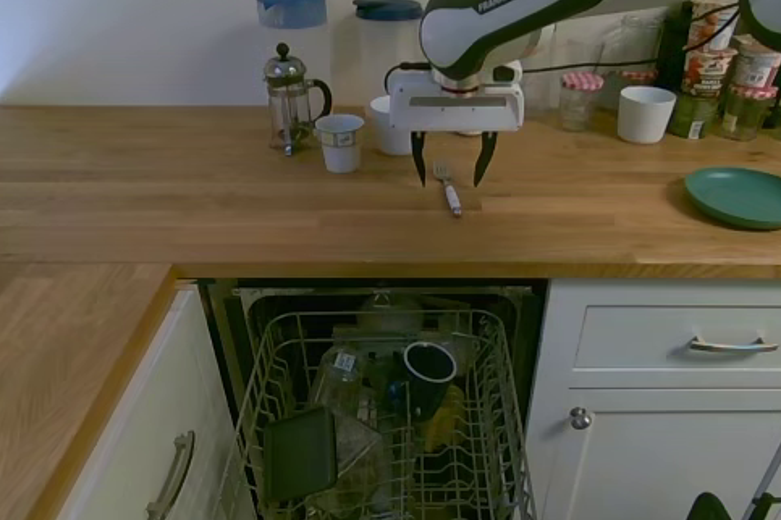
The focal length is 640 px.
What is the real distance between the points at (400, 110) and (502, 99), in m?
0.148
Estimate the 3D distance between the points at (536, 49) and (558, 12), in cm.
16.6
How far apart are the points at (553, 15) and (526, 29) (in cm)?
3.6
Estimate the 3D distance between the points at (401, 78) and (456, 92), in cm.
8.2
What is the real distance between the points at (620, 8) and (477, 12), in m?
0.150
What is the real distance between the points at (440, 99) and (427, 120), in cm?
3.6
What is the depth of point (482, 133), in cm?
96.9
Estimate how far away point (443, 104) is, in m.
0.933
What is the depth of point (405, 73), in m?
0.914
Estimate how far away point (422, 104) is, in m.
0.932
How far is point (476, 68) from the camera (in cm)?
75.3
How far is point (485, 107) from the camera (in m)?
0.935
